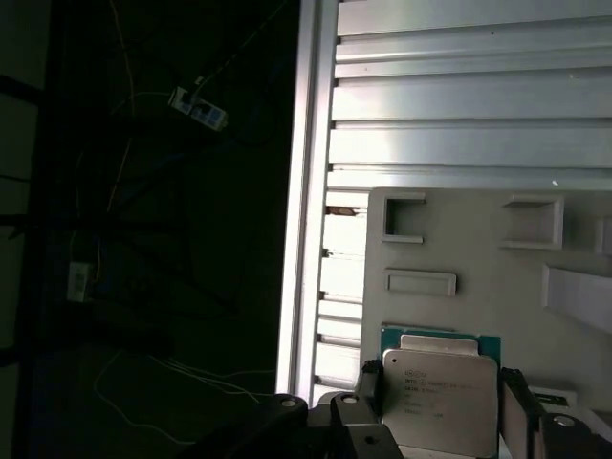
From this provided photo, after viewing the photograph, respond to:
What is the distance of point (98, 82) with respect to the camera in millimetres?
1443

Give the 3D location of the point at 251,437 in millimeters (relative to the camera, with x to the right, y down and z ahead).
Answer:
(-14, 52, 97)

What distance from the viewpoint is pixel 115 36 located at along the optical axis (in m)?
1.423

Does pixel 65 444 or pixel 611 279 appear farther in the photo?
pixel 65 444

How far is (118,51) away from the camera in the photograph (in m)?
1.418

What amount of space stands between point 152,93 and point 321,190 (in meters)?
1.258

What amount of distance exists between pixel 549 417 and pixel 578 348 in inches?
9.01

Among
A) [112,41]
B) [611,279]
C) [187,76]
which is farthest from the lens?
[112,41]

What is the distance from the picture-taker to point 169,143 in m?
1.339

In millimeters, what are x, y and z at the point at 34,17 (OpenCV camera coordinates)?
(-1026, -835, 1430)

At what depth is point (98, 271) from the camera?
1.437 metres

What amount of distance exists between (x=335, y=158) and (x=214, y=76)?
111.3 centimetres

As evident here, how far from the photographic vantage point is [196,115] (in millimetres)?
1312

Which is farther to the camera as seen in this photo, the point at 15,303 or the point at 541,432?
the point at 15,303

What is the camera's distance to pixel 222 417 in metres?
1.282

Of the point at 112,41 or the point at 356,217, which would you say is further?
the point at 112,41

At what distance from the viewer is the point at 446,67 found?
32.5cm

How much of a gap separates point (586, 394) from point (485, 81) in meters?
0.261

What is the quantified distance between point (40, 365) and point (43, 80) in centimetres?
113.8

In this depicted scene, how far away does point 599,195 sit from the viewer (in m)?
0.287

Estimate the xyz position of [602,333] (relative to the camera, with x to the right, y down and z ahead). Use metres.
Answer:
(0.228, 0.074, 0.286)

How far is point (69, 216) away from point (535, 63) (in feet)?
5.296

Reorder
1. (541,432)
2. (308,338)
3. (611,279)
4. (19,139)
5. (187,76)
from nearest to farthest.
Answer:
(541,432), (611,279), (308,338), (19,139), (187,76)
